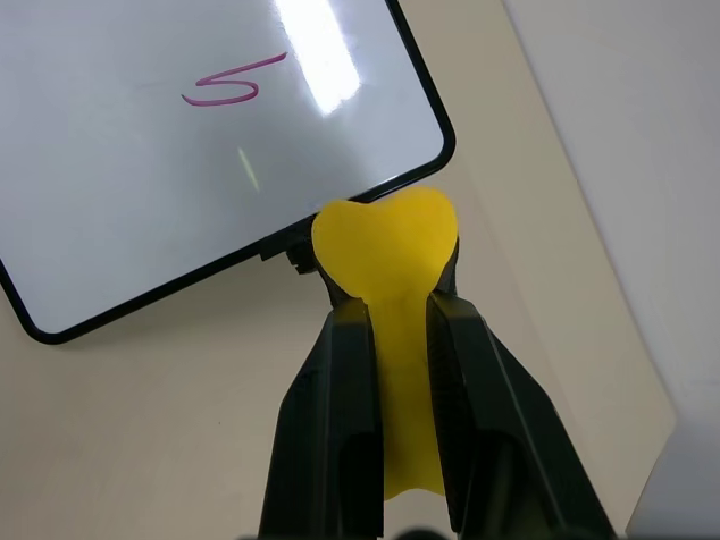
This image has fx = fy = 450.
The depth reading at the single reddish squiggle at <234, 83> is 186 mm.
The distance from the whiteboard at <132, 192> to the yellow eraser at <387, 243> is 137 mm.
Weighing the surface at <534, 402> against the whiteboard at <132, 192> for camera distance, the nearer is the surface at <534, 402>.
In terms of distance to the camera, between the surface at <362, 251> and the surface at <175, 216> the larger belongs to the surface at <175, 216>.
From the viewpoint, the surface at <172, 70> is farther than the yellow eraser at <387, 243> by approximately 82 mm.
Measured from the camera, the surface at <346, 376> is 68 mm away.
